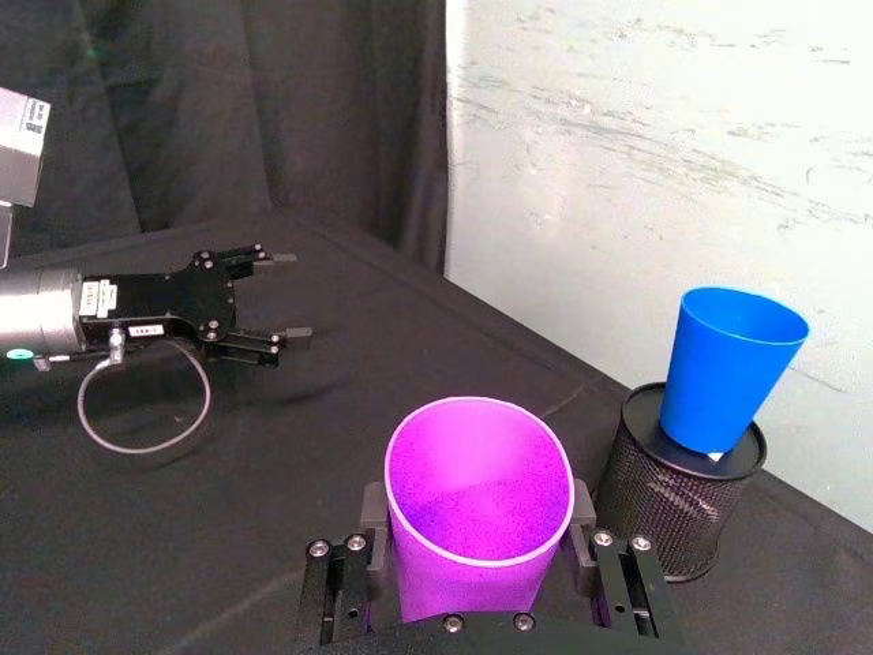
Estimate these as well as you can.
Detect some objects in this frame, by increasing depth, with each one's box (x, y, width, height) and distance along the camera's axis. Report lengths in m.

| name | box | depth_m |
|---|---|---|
| blue cup | [660, 288, 149, 165] | 0.265 |
| black mesh pen holder | [596, 383, 171, 200] | 0.312 |

